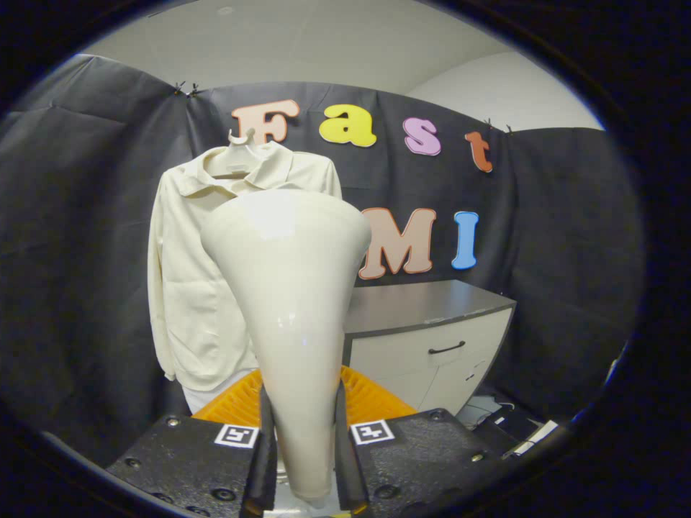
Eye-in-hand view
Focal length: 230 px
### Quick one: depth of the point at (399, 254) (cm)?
Around 88.7 cm.

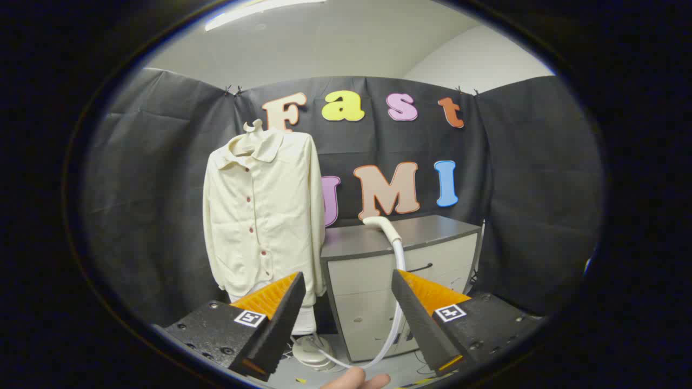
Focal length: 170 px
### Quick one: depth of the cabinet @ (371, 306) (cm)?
Around 44.9 cm.

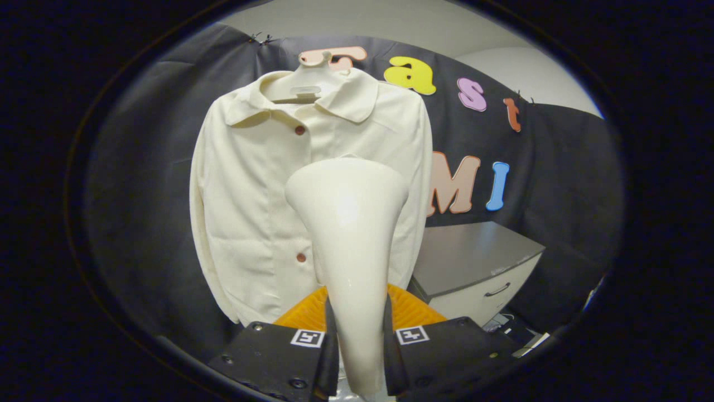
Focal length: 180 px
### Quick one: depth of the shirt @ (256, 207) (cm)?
Around 21.8 cm.

